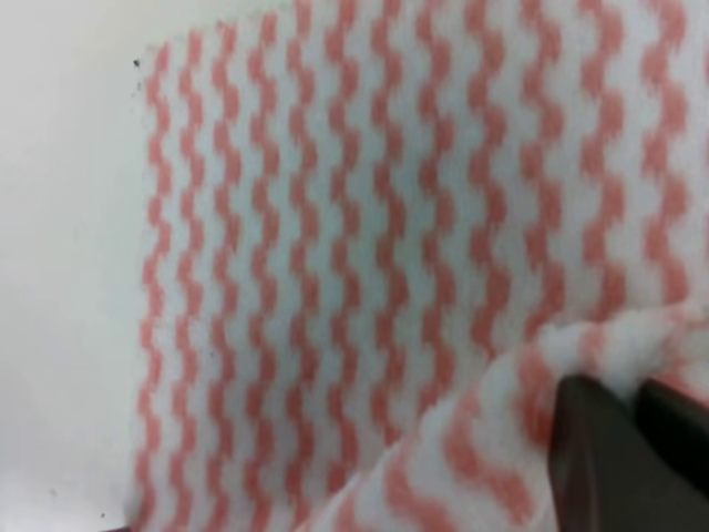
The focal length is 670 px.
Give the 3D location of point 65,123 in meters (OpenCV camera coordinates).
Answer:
(-0.104, -0.061, 0.256)

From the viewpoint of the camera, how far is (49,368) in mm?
246

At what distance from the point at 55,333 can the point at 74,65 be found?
10.1cm

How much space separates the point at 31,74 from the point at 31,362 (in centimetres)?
11.3

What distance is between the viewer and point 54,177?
0.839ft

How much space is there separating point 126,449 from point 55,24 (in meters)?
0.165

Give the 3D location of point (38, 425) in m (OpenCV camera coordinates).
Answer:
(-0.110, 0.050, 0.245)

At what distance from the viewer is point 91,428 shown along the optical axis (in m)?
0.235

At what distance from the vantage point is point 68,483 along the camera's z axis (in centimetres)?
23.7

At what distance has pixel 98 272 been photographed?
24.0 cm

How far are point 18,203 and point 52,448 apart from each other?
3.73 inches

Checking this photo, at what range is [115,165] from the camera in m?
0.242

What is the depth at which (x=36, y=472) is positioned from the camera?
243mm

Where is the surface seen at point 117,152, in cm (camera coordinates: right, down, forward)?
(-8.0, -4.8, 24.2)

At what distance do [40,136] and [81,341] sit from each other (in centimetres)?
8.3

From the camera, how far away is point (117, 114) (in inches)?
9.62

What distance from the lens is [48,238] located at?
0.254 metres

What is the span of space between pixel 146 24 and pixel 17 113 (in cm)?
6.8
